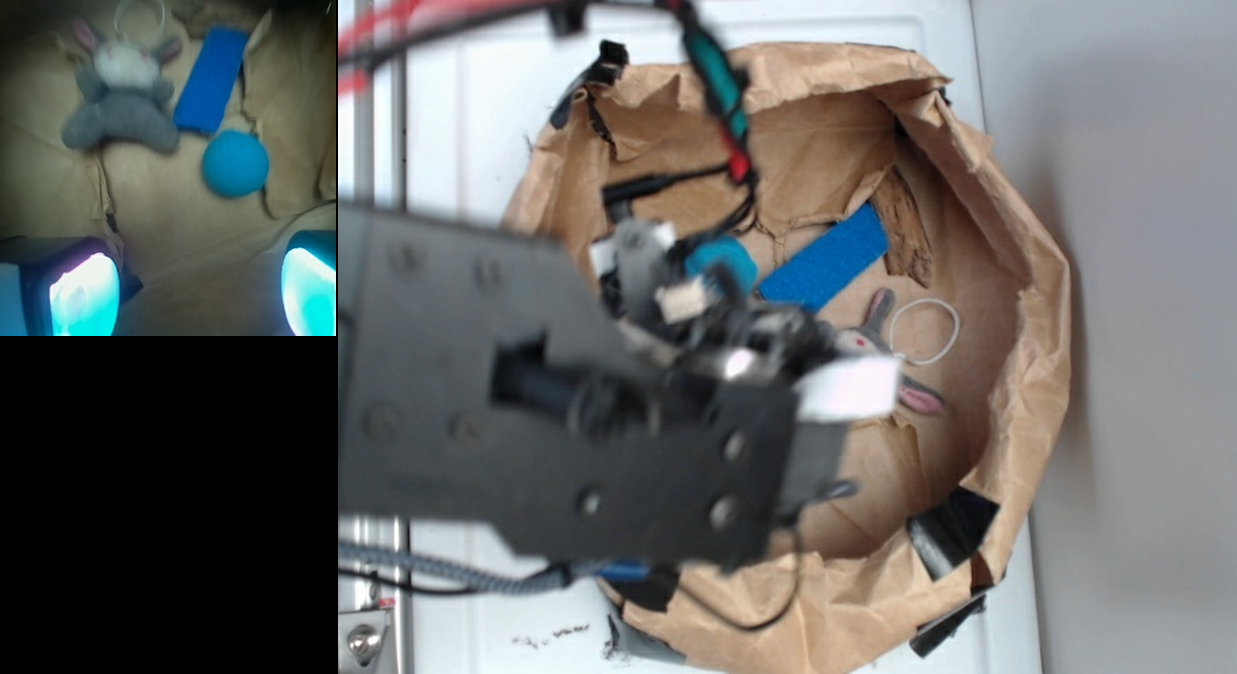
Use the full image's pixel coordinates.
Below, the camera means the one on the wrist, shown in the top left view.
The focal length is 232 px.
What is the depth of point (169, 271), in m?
0.147
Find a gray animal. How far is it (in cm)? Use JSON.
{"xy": [119, 104], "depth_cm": 11.5}
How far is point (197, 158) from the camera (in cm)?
15.3
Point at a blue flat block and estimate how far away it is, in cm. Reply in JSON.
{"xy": [211, 77], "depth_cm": 13.6}
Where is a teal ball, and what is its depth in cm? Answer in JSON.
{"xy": [234, 162], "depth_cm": 13.1}
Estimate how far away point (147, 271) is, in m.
0.145
